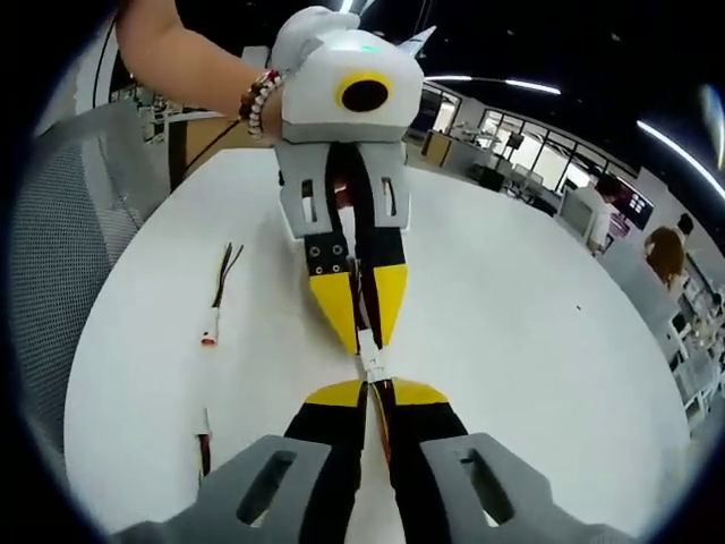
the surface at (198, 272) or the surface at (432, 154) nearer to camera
the surface at (198, 272)

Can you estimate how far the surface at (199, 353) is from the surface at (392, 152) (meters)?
0.178 m

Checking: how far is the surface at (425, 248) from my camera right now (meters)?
0.269 m

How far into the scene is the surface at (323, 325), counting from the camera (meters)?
0.157 m

